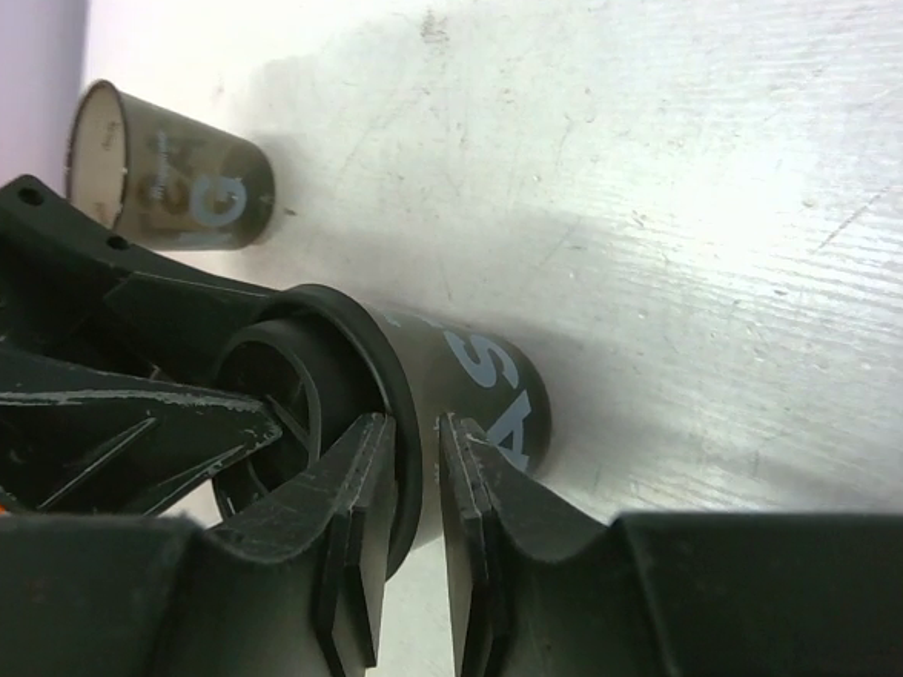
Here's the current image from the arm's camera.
Quick sanity check: is the cup located at (168,180) closer than 0.1 m to the end effector tips?
No
